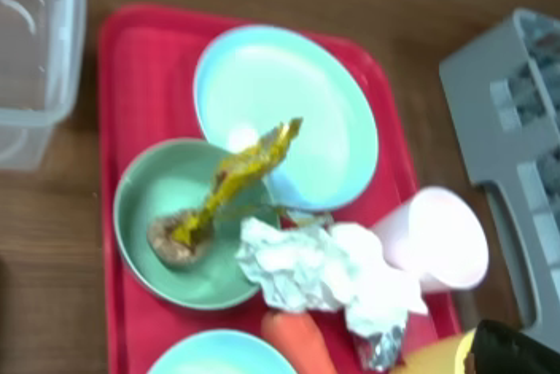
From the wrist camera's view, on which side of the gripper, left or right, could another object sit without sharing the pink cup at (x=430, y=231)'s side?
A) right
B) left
B) left
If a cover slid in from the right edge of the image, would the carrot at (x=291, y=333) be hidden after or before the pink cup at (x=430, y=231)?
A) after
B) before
A) after
